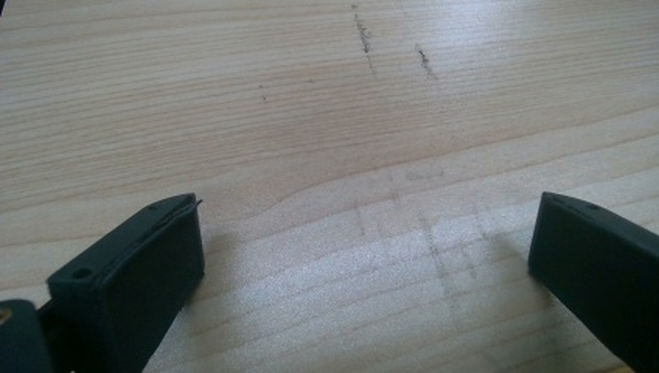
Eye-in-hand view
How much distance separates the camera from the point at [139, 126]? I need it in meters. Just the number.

0.123

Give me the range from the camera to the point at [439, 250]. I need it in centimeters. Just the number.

10.4

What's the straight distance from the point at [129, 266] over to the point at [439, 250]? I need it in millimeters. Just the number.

82

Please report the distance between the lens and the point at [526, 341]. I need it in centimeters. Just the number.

9.3

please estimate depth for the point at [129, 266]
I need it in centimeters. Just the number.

5.9

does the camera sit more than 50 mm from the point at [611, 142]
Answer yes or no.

yes

